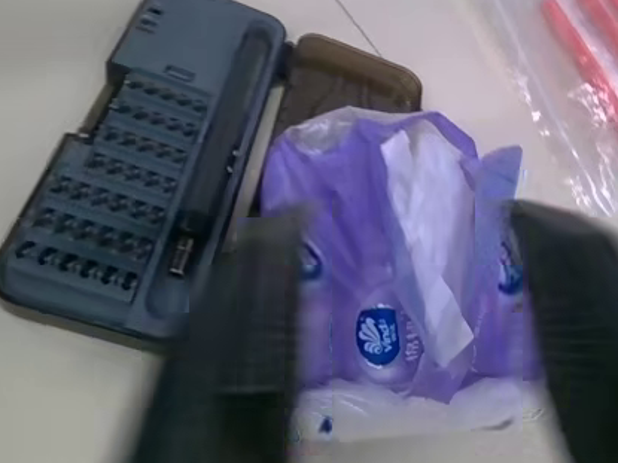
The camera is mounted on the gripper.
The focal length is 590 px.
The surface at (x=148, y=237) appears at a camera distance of 0.243 m.
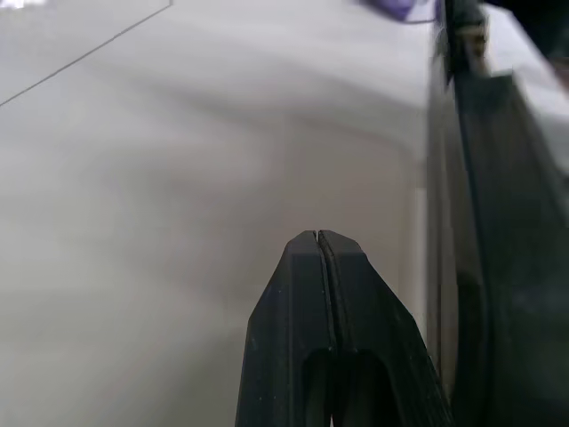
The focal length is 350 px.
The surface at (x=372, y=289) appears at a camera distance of 0.066 m.
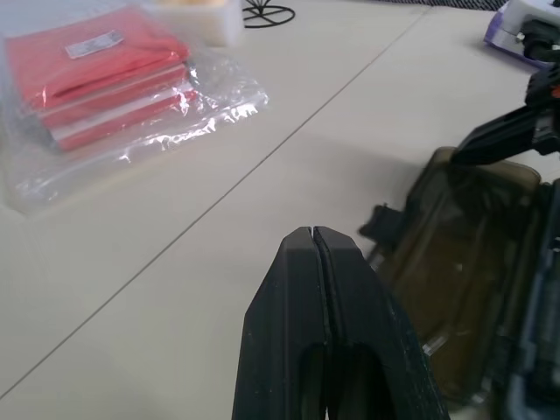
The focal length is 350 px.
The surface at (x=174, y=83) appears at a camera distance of 0.369 m.
